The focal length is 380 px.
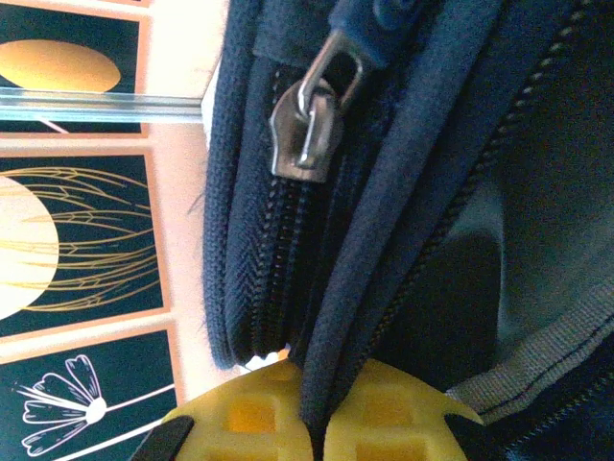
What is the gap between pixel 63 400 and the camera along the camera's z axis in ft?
2.111

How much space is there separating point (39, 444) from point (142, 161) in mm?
521

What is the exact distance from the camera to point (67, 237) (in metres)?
0.681

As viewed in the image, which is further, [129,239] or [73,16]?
[129,239]

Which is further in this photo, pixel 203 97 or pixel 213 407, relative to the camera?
pixel 203 97

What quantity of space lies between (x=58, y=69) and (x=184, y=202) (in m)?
0.303

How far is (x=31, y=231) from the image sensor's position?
66.0 centimetres

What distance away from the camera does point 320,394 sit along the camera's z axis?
0.068 meters

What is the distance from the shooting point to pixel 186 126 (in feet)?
2.622

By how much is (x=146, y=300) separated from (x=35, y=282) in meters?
0.184

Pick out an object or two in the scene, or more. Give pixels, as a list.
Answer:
- zip puller (312, 115)

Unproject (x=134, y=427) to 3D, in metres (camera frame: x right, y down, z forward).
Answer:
(-0.312, 0.350, 0.681)

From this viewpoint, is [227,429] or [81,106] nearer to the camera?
[227,429]

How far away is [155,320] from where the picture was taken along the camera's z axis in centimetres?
72.0

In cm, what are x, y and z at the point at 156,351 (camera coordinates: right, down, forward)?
(-28.3, 22.0, 71.3)

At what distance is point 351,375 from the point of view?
69 millimetres

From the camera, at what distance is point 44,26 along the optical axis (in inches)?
20.43
